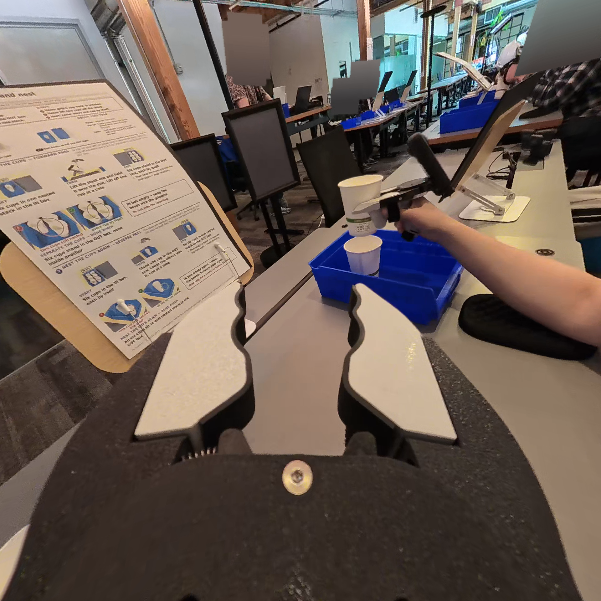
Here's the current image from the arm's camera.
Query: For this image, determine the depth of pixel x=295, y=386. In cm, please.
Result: 46 cm
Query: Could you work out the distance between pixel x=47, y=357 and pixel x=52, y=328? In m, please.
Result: 0.58 m
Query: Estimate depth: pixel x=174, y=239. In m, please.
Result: 0.46 m
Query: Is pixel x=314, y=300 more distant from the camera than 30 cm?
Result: yes
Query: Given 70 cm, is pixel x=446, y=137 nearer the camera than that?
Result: no
